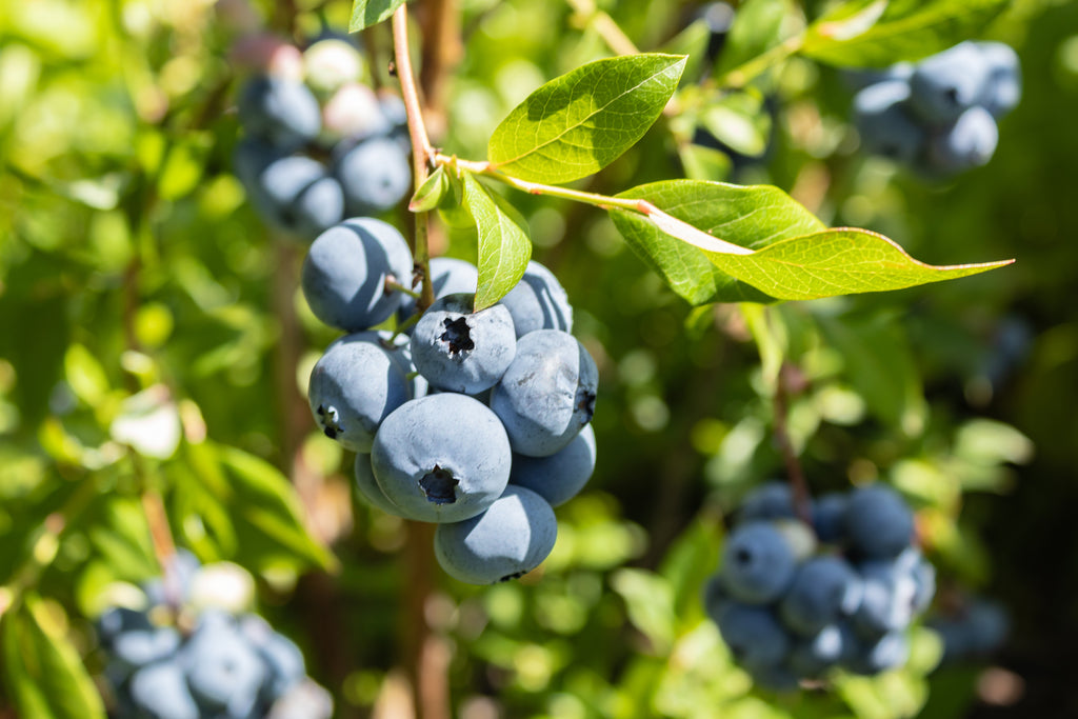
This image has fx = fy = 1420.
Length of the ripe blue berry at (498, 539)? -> 1.5 centimeters
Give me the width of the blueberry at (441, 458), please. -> 1.6 centimeters
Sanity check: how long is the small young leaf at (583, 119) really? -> 2.6 centimeters
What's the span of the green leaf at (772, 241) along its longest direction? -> 4.8 centimeters
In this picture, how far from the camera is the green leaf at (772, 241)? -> 17.3 centimeters
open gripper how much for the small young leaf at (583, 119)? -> 1.2 centimeters
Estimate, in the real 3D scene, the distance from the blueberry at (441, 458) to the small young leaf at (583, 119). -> 4.5 centimeters
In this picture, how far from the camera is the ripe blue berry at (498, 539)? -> 16.8 centimeters
